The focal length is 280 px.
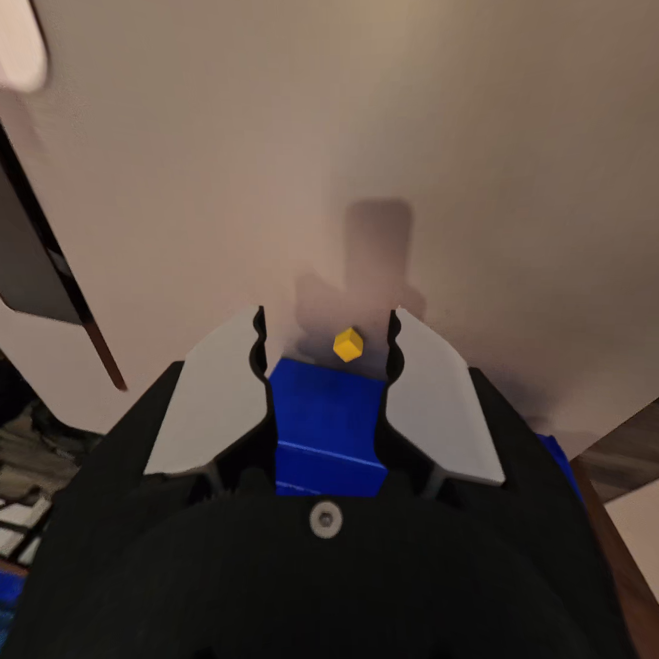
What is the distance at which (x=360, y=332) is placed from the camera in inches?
10.56

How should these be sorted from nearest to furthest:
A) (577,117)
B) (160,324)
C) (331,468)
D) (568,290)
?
1. (577,117)
2. (568,290)
3. (160,324)
4. (331,468)

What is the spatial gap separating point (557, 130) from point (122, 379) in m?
0.51

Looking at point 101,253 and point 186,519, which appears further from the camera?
point 101,253

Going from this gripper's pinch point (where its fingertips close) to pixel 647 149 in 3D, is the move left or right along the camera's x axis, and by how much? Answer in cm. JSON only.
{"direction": "right", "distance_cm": 18.2}

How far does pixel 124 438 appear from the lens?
66 millimetres

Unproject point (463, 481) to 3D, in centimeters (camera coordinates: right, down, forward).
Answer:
(2.9, 3.3, 6.0)

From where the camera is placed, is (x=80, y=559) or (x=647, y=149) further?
(x=647, y=149)

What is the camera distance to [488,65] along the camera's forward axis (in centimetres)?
14.8

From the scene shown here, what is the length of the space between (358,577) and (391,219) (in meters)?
0.20

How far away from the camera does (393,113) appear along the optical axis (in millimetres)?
167

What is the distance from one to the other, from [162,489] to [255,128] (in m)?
0.21

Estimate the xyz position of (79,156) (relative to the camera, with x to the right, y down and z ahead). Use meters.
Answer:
(-0.191, -0.132, 0.211)

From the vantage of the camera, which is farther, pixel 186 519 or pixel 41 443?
pixel 41 443

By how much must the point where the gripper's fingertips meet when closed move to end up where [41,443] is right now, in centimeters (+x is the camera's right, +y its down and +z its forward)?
(-261.1, 104.8, 236.3)

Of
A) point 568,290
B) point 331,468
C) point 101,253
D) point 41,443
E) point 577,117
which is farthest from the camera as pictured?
point 41,443

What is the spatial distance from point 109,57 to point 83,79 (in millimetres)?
26

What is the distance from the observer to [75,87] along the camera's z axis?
184mm

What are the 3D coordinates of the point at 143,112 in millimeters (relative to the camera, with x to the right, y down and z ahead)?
(-126, -147, 187)

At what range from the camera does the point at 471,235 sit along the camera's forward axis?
200 mm

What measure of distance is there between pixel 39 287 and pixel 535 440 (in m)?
0.44

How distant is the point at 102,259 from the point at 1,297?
172 mm

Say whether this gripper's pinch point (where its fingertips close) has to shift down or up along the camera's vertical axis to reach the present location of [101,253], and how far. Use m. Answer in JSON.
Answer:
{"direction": "up", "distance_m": 0.062}

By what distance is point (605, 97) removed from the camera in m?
0.15

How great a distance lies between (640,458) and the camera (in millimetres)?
1437

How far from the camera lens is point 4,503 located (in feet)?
10.49

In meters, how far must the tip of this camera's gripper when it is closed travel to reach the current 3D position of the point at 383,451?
0.08
